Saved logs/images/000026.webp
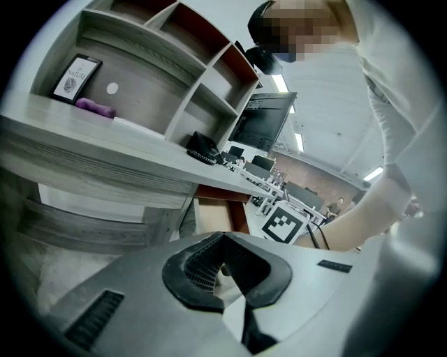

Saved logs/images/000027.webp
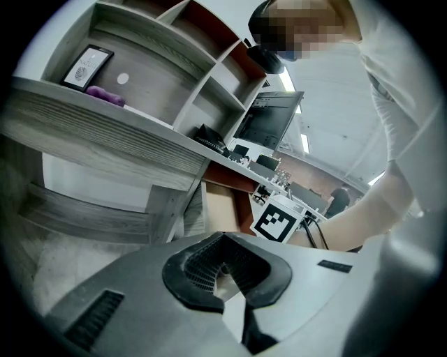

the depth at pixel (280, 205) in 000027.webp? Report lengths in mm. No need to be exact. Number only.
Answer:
152
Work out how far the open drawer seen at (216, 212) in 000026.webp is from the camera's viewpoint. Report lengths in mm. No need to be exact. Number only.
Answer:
313
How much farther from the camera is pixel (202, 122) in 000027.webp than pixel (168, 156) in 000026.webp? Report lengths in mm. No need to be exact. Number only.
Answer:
392
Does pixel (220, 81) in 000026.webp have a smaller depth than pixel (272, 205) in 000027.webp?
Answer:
no
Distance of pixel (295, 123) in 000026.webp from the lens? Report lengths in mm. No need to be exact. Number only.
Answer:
2693
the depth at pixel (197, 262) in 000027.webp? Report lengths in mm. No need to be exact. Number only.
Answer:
68
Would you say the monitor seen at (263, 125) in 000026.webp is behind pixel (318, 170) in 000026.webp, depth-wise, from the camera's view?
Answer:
no
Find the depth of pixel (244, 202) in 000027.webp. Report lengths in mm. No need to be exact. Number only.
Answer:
341
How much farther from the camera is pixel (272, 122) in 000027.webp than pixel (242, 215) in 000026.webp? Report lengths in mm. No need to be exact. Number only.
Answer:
558
